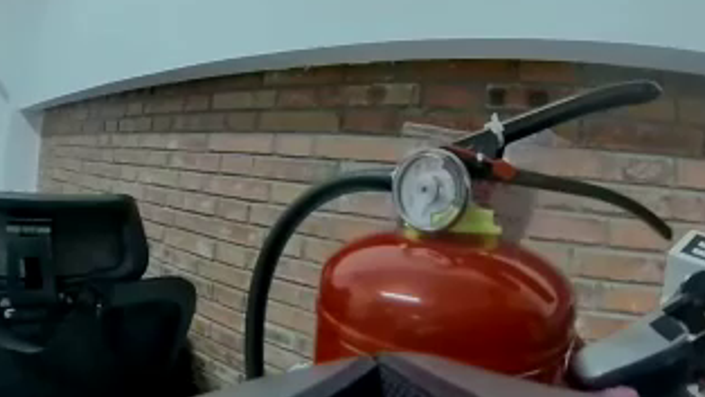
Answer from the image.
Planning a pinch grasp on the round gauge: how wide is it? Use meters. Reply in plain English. 0.035 m
